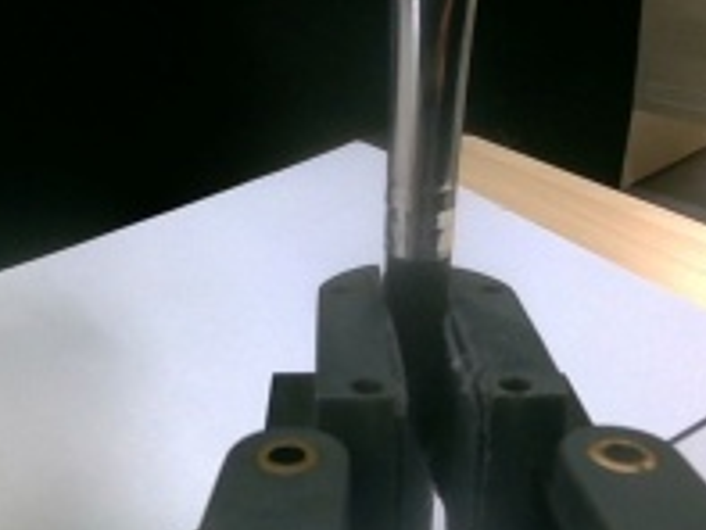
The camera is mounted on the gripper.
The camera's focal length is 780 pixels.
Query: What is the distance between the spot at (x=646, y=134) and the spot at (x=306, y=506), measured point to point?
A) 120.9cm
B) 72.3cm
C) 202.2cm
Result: C)
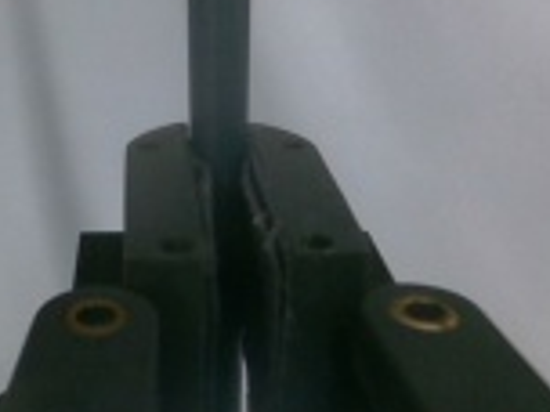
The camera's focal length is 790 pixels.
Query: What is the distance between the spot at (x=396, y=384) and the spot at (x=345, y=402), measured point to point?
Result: 1.6cm
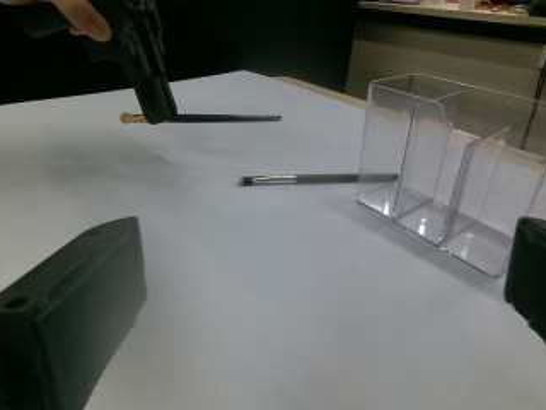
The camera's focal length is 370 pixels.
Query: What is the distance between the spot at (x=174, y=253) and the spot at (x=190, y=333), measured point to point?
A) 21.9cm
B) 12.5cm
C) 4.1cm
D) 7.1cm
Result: D)
